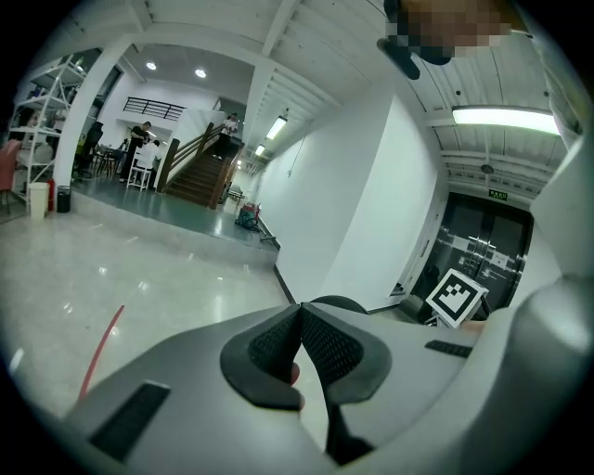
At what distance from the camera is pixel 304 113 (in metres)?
2.314

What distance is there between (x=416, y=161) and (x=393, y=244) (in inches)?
38.83

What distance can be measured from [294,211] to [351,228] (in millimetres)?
1064

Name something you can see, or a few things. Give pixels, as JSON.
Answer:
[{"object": "staircase", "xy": [199, 177]}]

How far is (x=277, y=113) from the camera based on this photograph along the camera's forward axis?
2556 mm

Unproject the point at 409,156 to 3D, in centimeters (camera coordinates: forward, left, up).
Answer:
(112.8, -115.8, 82.5)

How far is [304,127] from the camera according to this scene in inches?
108.83

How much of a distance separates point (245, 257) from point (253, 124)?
3727 mm

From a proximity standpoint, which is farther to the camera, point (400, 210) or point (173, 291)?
point (400, 210)

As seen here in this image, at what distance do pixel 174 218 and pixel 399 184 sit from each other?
2.730 metres

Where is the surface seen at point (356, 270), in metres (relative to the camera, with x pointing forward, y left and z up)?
(1.231, -0.538, -0.330)

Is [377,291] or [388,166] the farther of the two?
[377,291]

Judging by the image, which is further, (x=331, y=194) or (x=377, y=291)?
(x=377, y=291)

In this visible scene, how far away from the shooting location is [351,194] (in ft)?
3.620

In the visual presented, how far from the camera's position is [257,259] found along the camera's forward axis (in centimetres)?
190.7

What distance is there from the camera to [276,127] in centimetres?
257.4

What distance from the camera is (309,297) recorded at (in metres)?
1.201

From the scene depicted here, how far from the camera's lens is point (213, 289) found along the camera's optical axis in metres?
1.145
